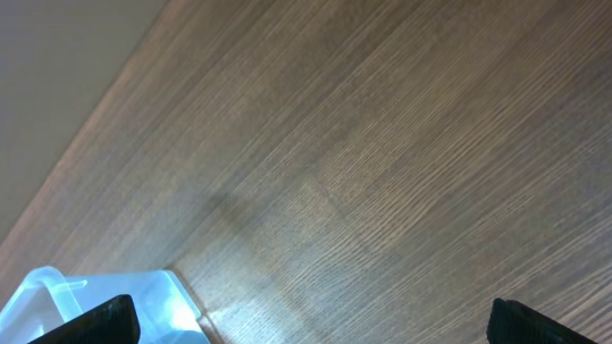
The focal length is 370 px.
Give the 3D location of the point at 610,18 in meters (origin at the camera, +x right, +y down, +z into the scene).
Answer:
(0.228, -0.115, 0.265)

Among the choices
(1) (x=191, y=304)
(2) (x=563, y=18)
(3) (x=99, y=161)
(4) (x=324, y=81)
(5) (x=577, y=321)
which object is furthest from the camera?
(3) (x=99, y=161)

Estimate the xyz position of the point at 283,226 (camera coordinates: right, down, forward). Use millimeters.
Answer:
(-22, 54, 366)

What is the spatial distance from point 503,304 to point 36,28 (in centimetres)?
50.6

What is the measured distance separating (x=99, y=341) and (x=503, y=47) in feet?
1.078

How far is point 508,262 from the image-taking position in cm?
27.8

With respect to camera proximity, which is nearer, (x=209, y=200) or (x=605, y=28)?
(x=605, y=28)

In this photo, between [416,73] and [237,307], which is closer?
[416,73]

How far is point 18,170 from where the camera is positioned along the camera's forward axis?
51.4cm

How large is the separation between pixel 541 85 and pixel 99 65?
491mm

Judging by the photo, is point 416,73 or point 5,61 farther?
point 5,61

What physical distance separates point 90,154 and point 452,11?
46.6 centimetres

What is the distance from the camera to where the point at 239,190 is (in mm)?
393

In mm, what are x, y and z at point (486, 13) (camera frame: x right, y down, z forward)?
(152, -133, 303)

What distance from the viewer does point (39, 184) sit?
1.761 feet

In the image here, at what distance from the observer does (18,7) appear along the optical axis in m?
0.391

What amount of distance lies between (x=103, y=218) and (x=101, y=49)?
0.211 m

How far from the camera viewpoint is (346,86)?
1.152 feet

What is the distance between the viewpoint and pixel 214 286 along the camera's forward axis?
1.296 feet

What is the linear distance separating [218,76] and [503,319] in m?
0.390

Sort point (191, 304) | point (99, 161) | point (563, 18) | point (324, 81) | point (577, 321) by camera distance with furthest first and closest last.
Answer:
point (99, 161) > point (191, 304) > point (324, 81) > point (563, 18) > point (577, 321)

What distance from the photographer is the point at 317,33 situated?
37.0 centimetres

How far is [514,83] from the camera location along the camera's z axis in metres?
0.289
